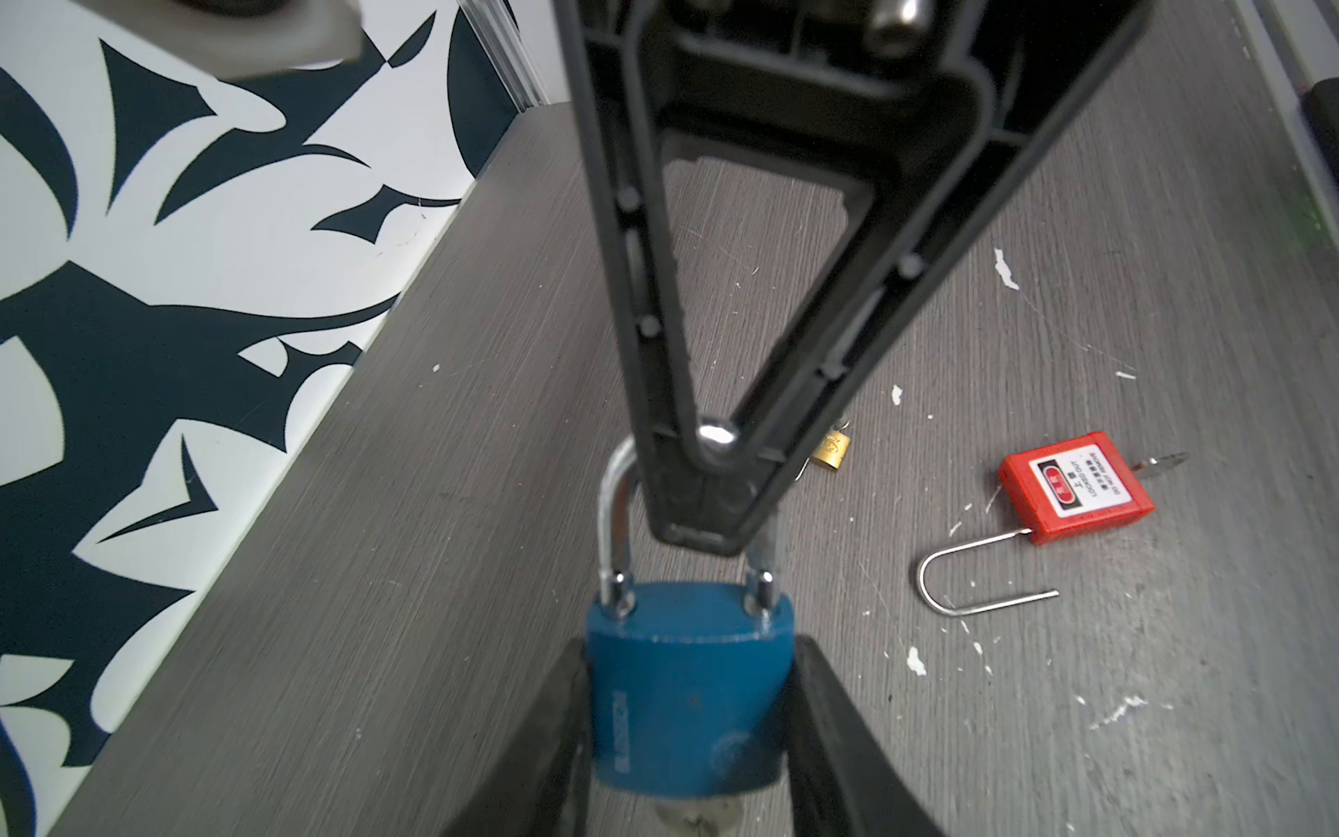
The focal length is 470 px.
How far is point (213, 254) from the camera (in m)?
0.40
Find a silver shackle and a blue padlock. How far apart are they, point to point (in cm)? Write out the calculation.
Silver shackle: pixel (764, 556), depth ≈ 8.2 cm
Blue padlock: pixel (690, 646), depth ≈ 8.0 cm
Gap in the image plane ≈ 1.9 cm
Depth gap = 8.2 − 8.0 = 0.2 cm
Distance = √(gap in the image plane² + depth gap²) = √(1.9² + 0.2²) = 1.9 cm
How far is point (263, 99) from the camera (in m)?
0.43
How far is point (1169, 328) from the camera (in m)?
0.26
